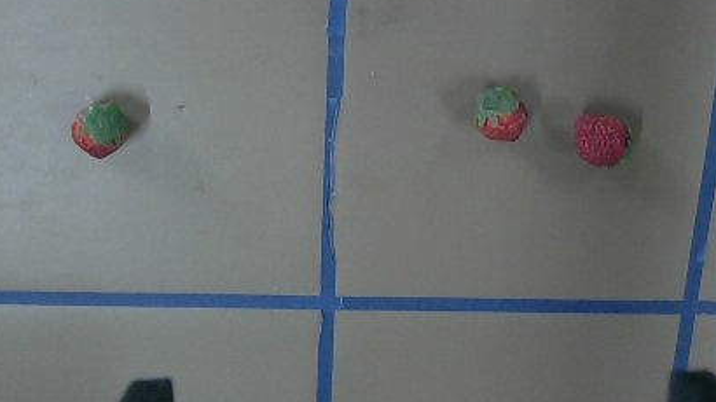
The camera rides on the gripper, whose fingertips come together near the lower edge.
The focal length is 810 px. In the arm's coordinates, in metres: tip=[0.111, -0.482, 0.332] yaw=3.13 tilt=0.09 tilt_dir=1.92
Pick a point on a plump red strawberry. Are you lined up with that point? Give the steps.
Plump red strawberry: at (603, 135)
Going straight down, the gripper lands at: (363, 96)
Offset right in the picture ≈ 0.140 m
Offset up in the picture ≈ -0.023 m
Picture right, in the arm's axes = (cos(yaw), sin(yaw)) = (cos(3.13), sin(3.13)) = (-1.000, 0.012)
Picture up, in the arm's axes = (-sin(yaw), cos(yaw)) = (-0.012, -1.000)
Move = offset right × picture right + offset up × picture up = 0.140 × (-1.000, 0.012) + (-0.023) × (-0.012, -1.000) = (-0.140, 0.025) m
Target = tip + move = (0.111, -0.482) + (-0.140, 0.025) = (-0.029, -0.457) m
Distance to move = √((-0.140)² + 0.025²) = 0.142 m
Lined up (within 0.02 m)? 0.142 ≥ 0.02, so no
